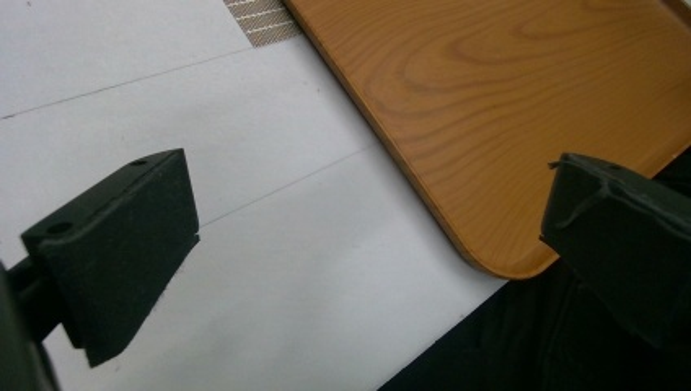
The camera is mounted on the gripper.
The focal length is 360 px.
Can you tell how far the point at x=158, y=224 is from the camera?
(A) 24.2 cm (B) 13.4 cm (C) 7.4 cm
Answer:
C
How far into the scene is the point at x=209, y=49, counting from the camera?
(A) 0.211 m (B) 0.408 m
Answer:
A
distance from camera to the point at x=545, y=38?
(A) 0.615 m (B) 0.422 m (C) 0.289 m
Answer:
C
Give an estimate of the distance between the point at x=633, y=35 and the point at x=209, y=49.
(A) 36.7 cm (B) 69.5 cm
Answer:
A
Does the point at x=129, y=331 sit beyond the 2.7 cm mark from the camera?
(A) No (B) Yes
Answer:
B
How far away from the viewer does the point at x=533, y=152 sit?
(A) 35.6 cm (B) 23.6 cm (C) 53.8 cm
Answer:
B
